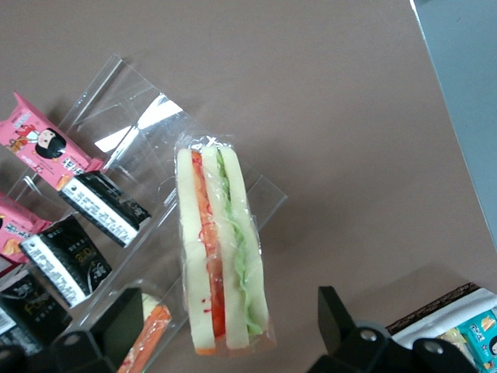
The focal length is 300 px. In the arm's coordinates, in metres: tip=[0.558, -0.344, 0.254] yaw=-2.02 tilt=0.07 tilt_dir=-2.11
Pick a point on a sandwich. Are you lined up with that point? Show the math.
Sandwich: pixel (223, 279)
Spot straight below the gripper: (233, 263)
Offset right in the image ≈ -0.006 m
Offset up in the image ≈ -0.008 m
Image right, in the arm's axes = (cos(yaw), sin(yaw)) = (cos(-2.02), sin(-2.02)) = (-0.434, -0.901)
Image up, in the arm's axes = (-sin(yaw), cos(yaw)) = (0.901, -0.434)
Move = offset right × image right + offset up × image up = -0.006 × (-0.434, -0.901) + (-0.008) × (0.901, -0.434) = (-0.005, 0.009) m
Goal = tip + move = (0.558, -0.344) + (-0.005, 0.009) = (0.553, -0.335) m
Length of the move = √((-0.005)² + 0.009²) = 0.010 m
Lined up (within 0.02 m)? 0.010 < 0.02, so yes
